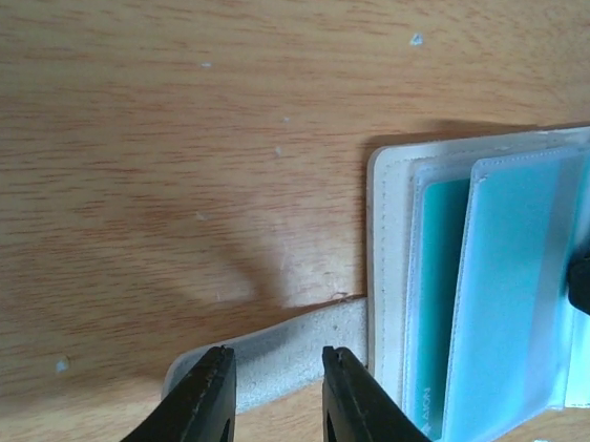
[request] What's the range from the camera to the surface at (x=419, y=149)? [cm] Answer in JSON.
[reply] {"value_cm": 10.7}
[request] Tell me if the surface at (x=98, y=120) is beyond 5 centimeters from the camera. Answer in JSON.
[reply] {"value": true}
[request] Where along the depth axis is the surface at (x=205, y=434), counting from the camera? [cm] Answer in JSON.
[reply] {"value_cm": 6.9}
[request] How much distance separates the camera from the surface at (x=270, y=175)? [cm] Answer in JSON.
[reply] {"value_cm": 9.8}
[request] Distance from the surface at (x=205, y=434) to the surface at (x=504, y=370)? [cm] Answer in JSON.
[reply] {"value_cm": 10.3}
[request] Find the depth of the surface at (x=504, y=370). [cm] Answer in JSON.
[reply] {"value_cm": 13.1}
